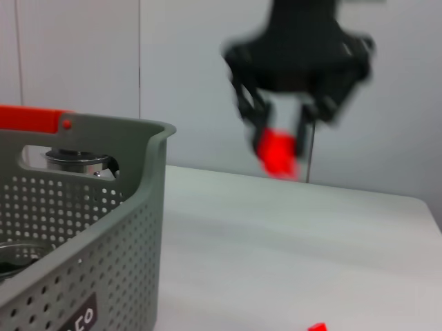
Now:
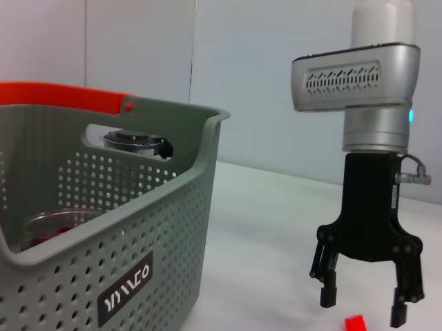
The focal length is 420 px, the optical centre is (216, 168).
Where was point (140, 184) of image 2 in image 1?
[86, 206]
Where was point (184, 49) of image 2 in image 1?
[129, 53]
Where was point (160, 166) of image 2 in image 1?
[106, 186]
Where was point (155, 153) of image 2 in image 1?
[103, 167]
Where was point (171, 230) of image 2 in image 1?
[117, 264]
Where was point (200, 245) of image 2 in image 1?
[153, 269]
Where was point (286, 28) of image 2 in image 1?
[233, 28]
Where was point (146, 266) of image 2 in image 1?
[89, 310]
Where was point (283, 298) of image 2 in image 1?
[245, 312]
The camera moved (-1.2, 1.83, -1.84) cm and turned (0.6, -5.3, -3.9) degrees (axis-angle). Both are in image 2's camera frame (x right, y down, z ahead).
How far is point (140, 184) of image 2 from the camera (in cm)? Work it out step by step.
In image 1: (86, 206)
Lens distortion: small
With the camera's turn undone = (86, 206) rotated by (-0.6, 5.3, 3.9) degrees = (125, 202)
Shift in y = 202 - 184 = 18 px
Pixels from centre = 202 - 168 = 34 px
Depth = (focal length * move down - pixels from centre * move ahead) / shift = (420 * 1.83 - 34 * (-1.84)) / 18 = (768.6 - (-62.56)) / 18 = 831.16 / 18 = 46.2 cm
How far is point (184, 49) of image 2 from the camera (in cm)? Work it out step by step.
In image 1: (129, 53)
Lens distortion: small
With the camera's turn undone = (129, 53) rotated by (-0.6, 5.3, 3.9) degrees = (177, 55)
Shift in x = 177 - 184 = -7 px, too small to triangulate
Depth by eye: about 89.4 cm
